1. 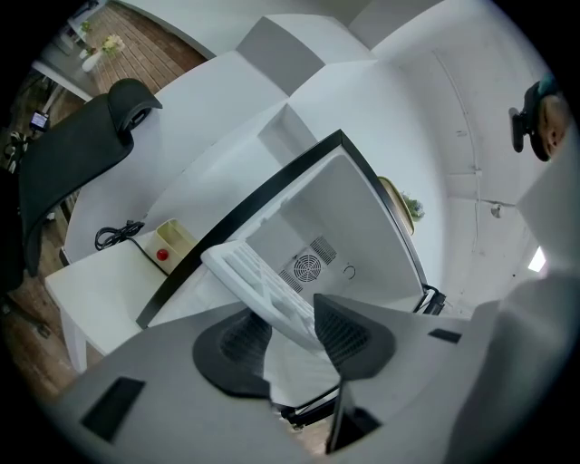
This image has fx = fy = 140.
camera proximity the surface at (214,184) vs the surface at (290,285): The surface at (290,285)
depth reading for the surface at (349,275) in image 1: 40.6 cm
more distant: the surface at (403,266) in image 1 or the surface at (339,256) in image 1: The surface at (339,256) in image 1
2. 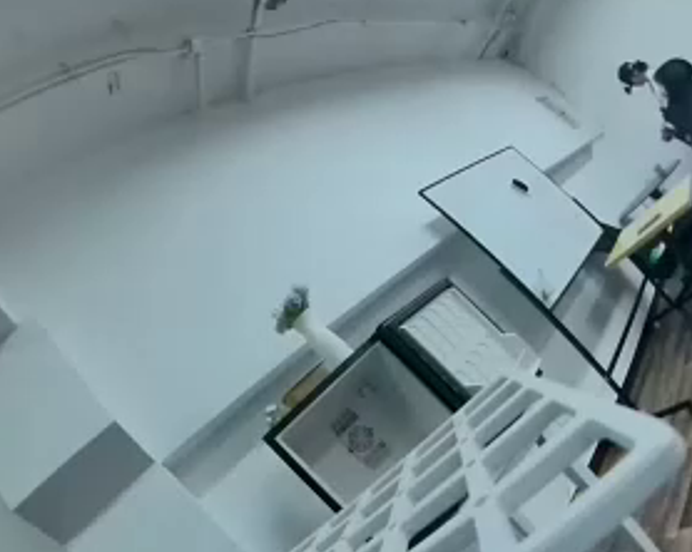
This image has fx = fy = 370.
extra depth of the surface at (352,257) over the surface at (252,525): 68.7 cm
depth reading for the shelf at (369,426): 104.4 cm
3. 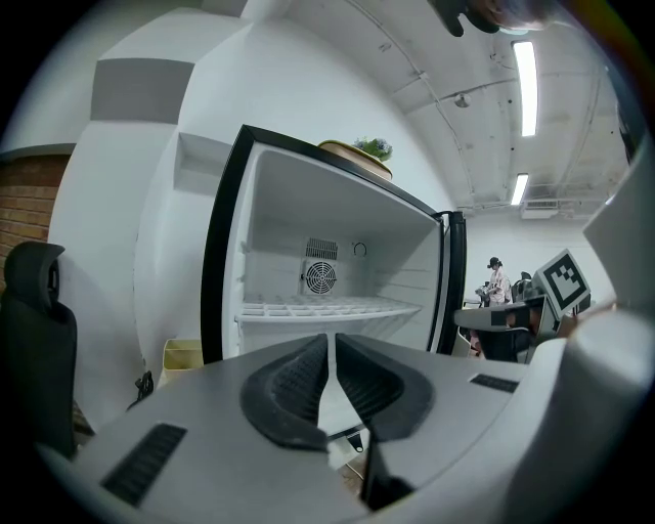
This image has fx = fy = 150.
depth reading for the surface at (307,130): 58.4 cm
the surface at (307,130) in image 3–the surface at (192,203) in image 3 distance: 57.8 cm
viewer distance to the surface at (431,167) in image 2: 237.8 cm
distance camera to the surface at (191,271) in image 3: 44.8 cm
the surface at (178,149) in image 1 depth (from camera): 34.8 cm
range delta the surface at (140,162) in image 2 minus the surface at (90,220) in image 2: 28.5 cm
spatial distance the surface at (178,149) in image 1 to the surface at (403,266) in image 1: 72.1 cm
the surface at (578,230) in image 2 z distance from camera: 218.5 cm
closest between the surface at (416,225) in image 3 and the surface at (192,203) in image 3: The surface at (416,225) in image 3
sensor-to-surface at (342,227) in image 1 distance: 32.1 cm
